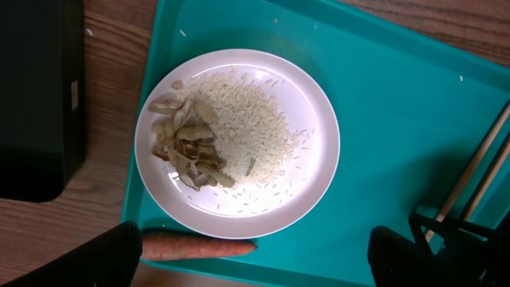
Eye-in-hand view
Along the gripper's pointing direction, the white plate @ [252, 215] lies ahead of the fingertips by 145 millimeters.
Along the gripper's pointing direction, the tray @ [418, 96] lies ahead of the fingertips by 176 millimeters.
Aligning the TCP with the tray requires a shift to the right.
The off-center distance of the white plate from the gripper centerline is 3 millimeters to the left.
